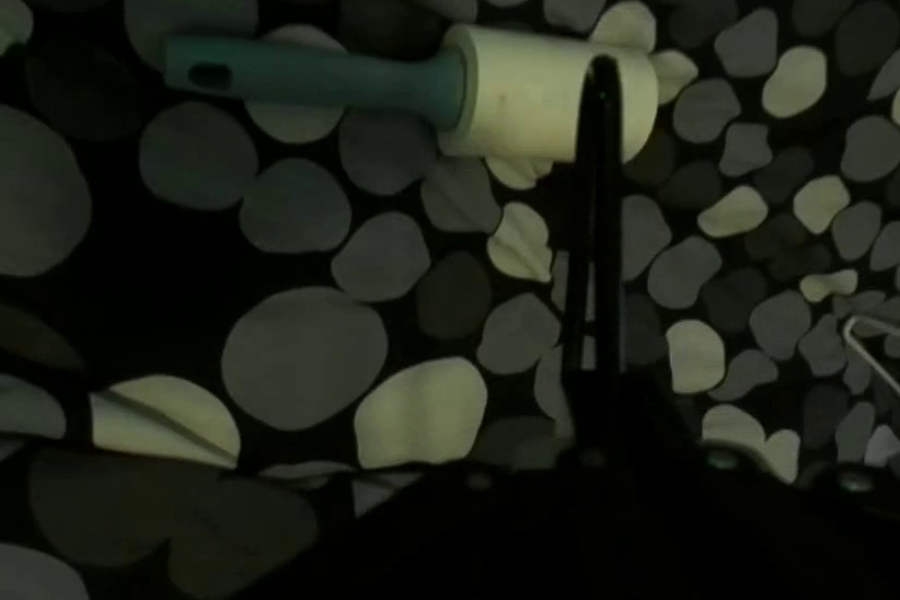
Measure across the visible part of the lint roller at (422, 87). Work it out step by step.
True size ≈ 23.3 cm
Edges: (165, 73), (657, 101)
Size in the image = √((657 − 165)² + (101 − 73)²) = 493 px
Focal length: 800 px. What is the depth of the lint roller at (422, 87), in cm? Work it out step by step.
Depth = focal length × true size ÷ size in the image = 800 × 23.3 ÷ 493 = 37.8 cm
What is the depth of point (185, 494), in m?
0.41
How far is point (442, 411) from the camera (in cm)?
47.2
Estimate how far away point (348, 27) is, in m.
0.37
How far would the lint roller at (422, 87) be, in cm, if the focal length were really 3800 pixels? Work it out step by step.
Depth = focal length × true size ÷ size in the image = 3800 × 23.3 ÷ 493 = 179.6 cm
